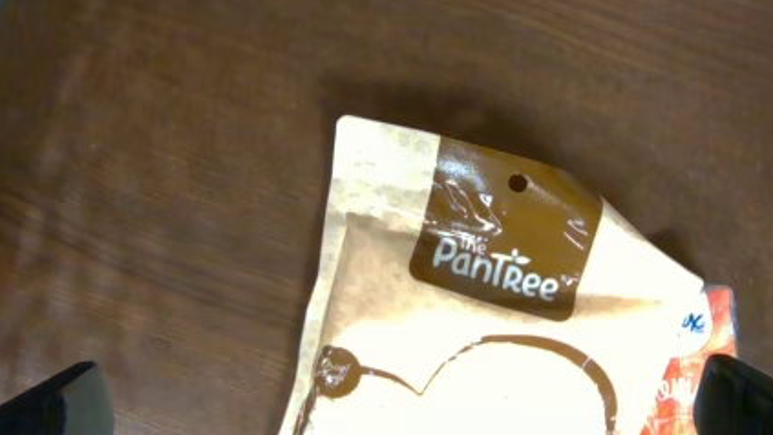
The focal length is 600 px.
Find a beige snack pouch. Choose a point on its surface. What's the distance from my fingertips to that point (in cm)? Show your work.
Where the fingertips would meet: at (401, 392), depth ≈ 9.5 cm
Beige snack pouch: at (497, 306), depth ≈ 24.5 cm
Ahead = object depth - fingertip depth = 24.5 - 9.5 = 15.0 cm
Right of the fingertips ≈ 3.8 cm
Down from the fingertips ≈ 1.7 cm
Straight-line distance = √(ahead² + right² + down²) = √(15.0² + 3.8² + 1.7²) = 15.6 cm
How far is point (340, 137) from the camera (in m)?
0.258
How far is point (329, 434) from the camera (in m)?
0.263
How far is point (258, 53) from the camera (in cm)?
27.6
